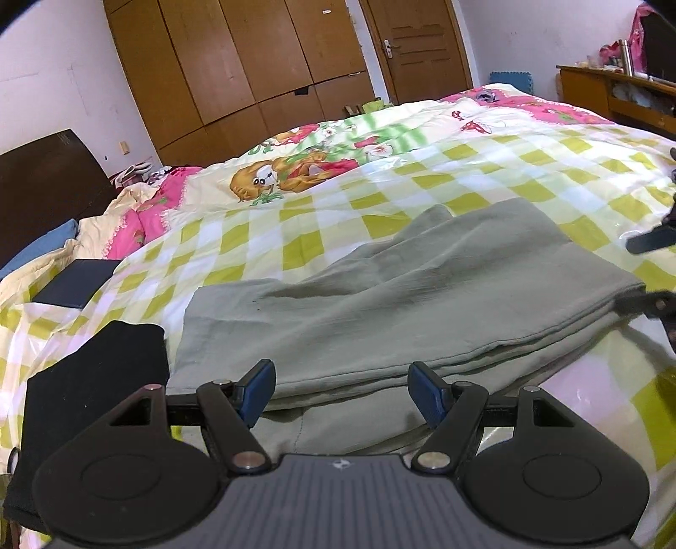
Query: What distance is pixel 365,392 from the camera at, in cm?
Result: I'd say 18.6 cm.
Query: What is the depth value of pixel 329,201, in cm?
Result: It's roughly 51.7 cm from the lens.
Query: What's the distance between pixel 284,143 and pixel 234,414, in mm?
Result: They're about 1065 mm apart.
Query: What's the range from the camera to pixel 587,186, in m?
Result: I'd estimate 0.329 m.
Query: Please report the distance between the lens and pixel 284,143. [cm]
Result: Approximately 98.1 cm.
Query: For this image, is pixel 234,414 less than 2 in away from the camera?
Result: no
